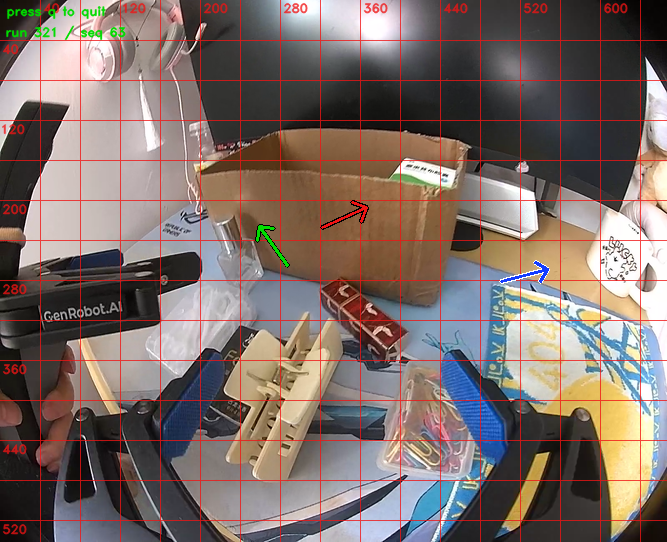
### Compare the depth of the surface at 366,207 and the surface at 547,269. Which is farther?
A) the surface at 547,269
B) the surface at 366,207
A

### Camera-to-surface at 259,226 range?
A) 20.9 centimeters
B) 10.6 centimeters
A

